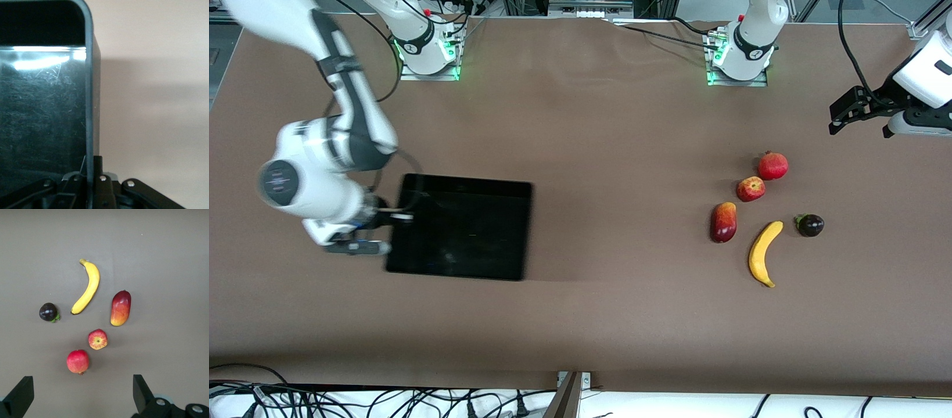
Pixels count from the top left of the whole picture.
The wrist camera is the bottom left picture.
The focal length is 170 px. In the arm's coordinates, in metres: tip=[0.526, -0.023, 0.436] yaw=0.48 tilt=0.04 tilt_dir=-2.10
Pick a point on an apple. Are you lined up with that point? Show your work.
Apple: at (97, 338)
Spot straight below the gripper: (96, 319)
Gap right in the picture ~ 0.007 m
Gap up in the picture ~ -0.056 m
Picture right, in the arm's axes = (cos(yaw), sin(yaw)) = (cos(0.48), sin(0.48)) = (0.887, 0.462)
Picture up, in the arm's axes = (-sin(yaw), cos(yaw)) = (-0.462, 0.887)
Move = gap right * picture right + gap up * picture up = 0.007 * (0.887, 0.462) + (-0.056) * (-0.462, 0.887) = (0.032, -0.046) m
Goal = tip + move = (0.526, -0.023) + (0.032, -0.046) = (0.558, -0.069) m
Distance to move = sqrt(0.032**2 + (-0.046)**2) = 0.056 m
Lined up (within 0.02 m)? 0.056 >= 0.02, so no
